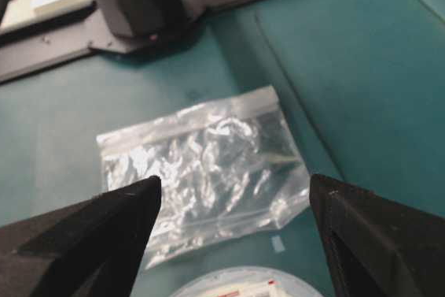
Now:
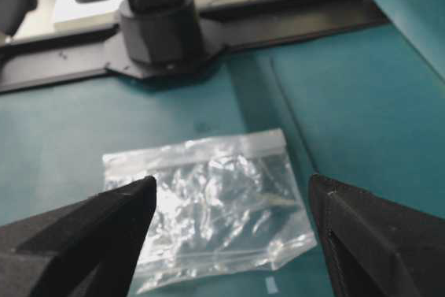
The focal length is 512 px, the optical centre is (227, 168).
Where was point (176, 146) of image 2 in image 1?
[169, 118]
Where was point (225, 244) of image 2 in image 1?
[228, 209]
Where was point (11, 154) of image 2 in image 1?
[6, 147]
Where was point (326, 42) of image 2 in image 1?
out of view
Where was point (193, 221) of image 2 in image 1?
[193, 190]
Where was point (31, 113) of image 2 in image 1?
[21, 104]
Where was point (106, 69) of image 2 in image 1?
[90, 49]
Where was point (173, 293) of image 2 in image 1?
[181, 264]
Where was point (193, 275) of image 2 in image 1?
[200, 243]
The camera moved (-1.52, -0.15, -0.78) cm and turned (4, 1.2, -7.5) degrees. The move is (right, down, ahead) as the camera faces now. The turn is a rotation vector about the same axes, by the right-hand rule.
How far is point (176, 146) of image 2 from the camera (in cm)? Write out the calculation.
Match in image 1: (169, 118)
Lens distortion: small
Corrected for the turn = (169, 118) rotated by (-4, -1.2, 7.5) degrees = (163, 146)
Parallax in x = 163 - 176 = -13 px
Pixels from centre = 163 - 227 = -64 px
Depth = (focal length · move right - pixels from centre · move ahead) / parallax = (512 · (-1.52) - (-64) · (-0.78)) / (-13) = (-778.24 - 49.92) / (-13) = -828.16 / (-13) = 63.7 cm
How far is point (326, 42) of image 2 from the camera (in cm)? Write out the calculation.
Match in image 1: out of view, so can't triangulate
Depth by eye ≈ 79.2 cm
